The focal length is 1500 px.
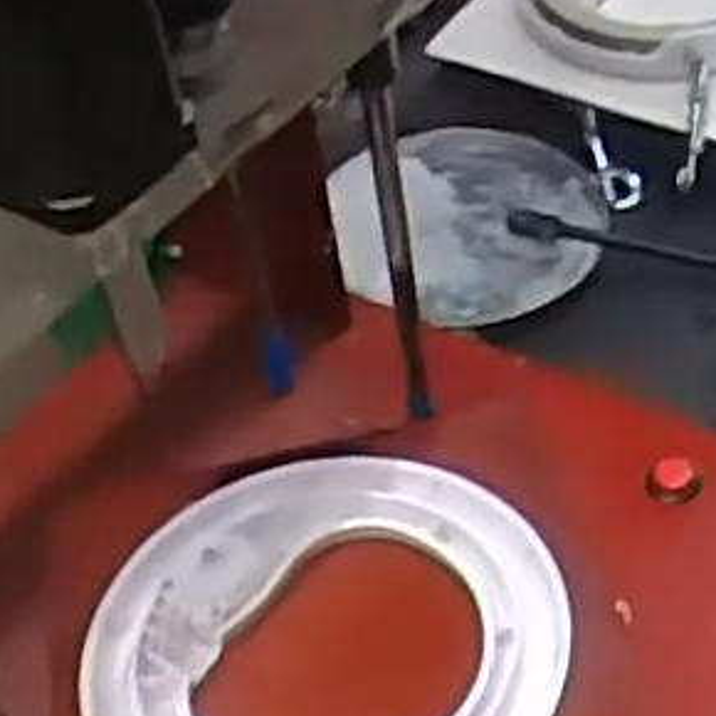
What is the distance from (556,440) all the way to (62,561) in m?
0.163

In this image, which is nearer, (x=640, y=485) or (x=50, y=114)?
(x=50, y=114)

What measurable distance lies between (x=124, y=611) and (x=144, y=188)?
6.05 inches

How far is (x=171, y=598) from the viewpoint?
0.436 m

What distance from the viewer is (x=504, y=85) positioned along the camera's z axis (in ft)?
2.335

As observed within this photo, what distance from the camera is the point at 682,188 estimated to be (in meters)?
0.656

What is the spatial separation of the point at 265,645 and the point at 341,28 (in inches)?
6.85

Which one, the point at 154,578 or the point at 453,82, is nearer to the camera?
the point at 154,578

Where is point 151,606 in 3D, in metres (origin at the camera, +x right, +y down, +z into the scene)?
(-0.059, 0.072, 0.437)

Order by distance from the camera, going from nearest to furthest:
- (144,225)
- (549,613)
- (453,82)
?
(144,225) < (549,613) < (453,82)

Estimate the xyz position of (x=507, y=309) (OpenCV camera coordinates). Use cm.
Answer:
(6.4, -2.1, 63.9)

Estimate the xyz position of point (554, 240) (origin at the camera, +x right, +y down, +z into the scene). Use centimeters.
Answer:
(8.4, -5.0, 64.5)

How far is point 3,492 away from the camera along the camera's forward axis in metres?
0.498

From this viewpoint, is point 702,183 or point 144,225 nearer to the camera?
point 144,225

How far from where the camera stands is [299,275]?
55.9 centimetres

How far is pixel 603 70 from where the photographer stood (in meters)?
0.700

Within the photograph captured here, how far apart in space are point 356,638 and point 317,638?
0.011 m

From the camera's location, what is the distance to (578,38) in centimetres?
70.9

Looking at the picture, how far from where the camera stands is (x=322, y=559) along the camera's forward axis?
17.38 inches

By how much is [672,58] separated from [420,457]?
29.9 centimetres

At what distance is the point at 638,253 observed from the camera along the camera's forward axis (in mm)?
635

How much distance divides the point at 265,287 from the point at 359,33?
0.180 m

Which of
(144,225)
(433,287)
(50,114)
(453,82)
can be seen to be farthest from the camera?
(453,82)
